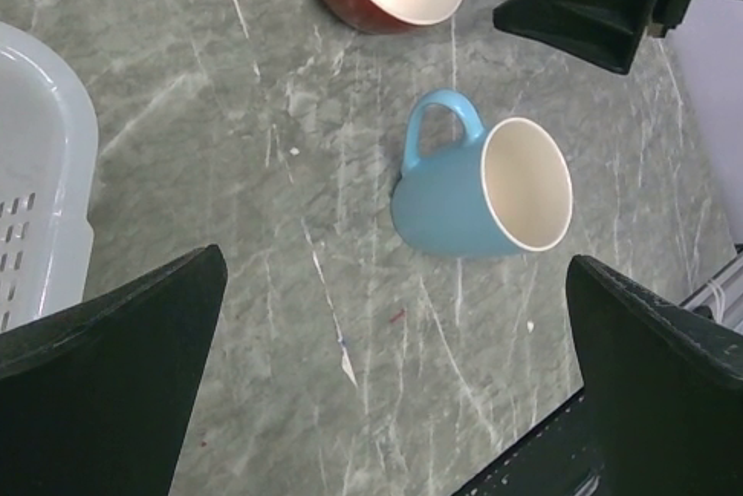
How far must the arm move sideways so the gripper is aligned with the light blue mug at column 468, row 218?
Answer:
The side-to-side move that centers the gripper on the light blue mug at column 468, row 218 is 3.5 cm right.
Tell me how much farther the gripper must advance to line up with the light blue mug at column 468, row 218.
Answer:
Only counting the approach direction, the light blue mug at column 468, row 218 is forward of the fingertip plane by 13.3 cm.
